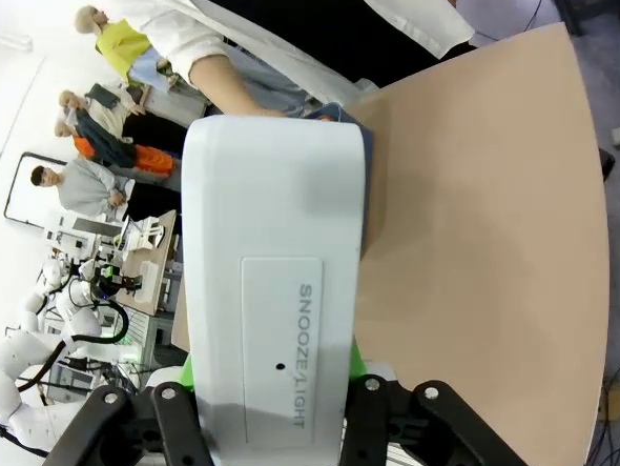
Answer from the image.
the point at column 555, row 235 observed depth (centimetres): 42.6
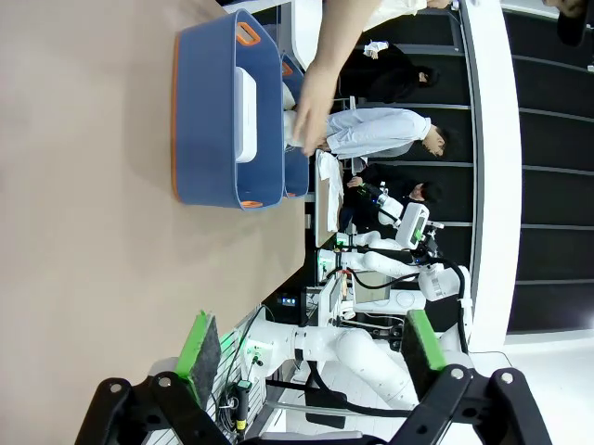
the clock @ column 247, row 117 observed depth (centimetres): 45.0
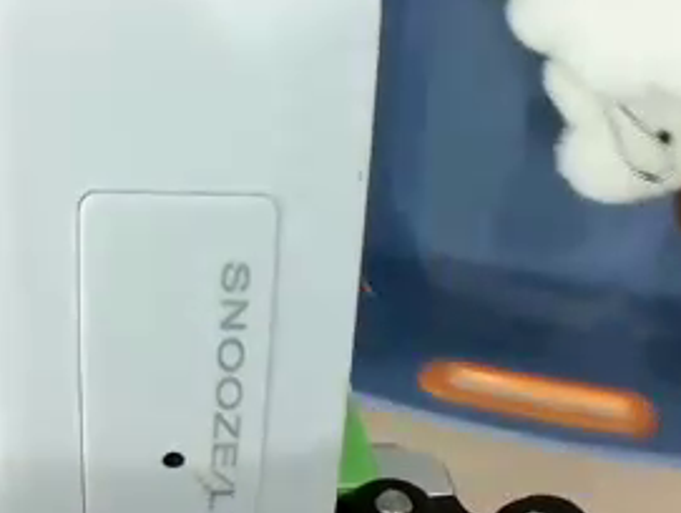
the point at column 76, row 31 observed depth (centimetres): 8.4
